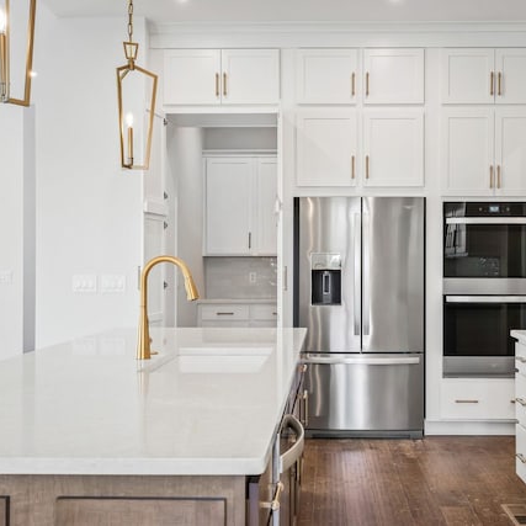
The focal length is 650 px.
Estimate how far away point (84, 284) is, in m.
4.496
